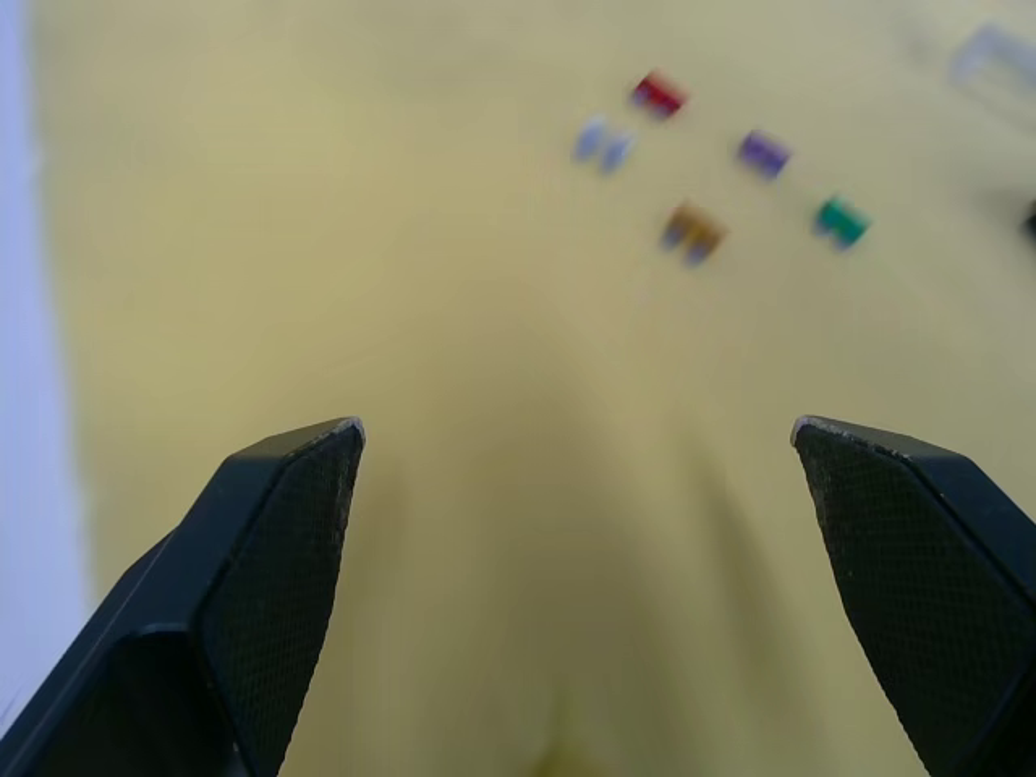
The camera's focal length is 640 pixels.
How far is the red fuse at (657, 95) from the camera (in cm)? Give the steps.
Real span ~ 1.9 cm
Endpoints: (641, 83), (677, 110)
Apparent span = sqrt((677 - 641)**2 + (110 - 83)**2) = 45 px
Distance = focal length * real span / apparent span = 640 * 1.9 / 45 = 27.0 cm
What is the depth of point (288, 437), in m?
0.088
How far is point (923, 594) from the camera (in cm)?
6.9
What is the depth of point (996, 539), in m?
0.063
